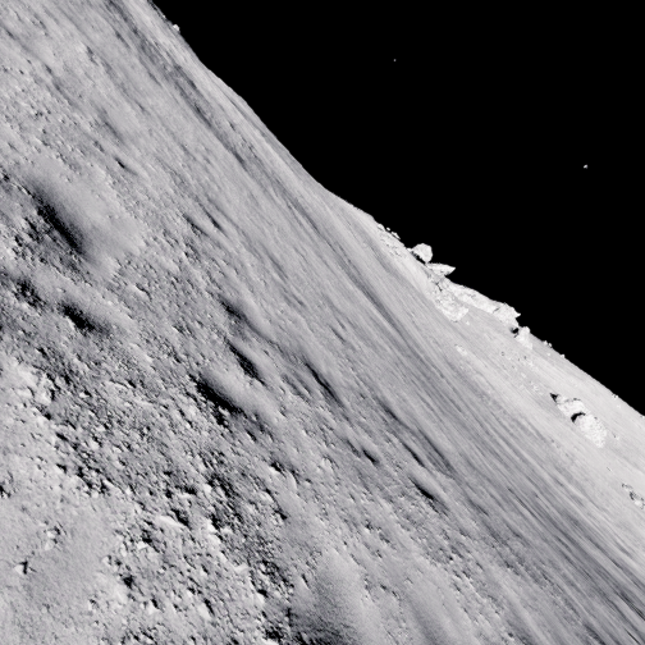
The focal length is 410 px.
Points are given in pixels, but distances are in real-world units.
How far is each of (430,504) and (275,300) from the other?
435cm

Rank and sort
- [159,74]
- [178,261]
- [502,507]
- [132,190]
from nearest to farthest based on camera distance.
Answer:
[178,261], [132,190], [502,507], [159,74]

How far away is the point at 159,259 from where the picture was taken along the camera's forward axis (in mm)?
5261

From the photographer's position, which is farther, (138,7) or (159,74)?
(138,7)

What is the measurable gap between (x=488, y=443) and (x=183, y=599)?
16.8 m

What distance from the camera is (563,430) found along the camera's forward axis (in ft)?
149

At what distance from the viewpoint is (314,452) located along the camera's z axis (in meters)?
4.67

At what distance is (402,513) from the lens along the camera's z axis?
5.28 meters

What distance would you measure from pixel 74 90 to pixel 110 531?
768 centimetres

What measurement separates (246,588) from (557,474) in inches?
1446

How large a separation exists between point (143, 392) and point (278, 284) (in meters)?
5.53

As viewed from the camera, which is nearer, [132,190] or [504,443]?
[132,190]

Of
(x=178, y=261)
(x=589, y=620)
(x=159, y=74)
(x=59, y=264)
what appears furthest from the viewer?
(x=159, y=74)

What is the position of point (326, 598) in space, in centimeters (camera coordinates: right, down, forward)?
(4, 210, 314)

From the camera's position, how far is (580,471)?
37.9 metres

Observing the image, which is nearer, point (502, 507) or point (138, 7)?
point (502, 507)

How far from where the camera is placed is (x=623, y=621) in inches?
426

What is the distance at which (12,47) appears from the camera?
20.4ft

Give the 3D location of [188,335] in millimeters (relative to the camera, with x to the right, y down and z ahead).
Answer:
(-1436, 144, 4440)

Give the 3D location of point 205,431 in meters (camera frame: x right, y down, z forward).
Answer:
(-0.99, 0.93, 3.49)

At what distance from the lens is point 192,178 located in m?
9.06

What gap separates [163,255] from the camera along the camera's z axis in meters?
5.42

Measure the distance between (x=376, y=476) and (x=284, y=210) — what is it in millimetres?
12594
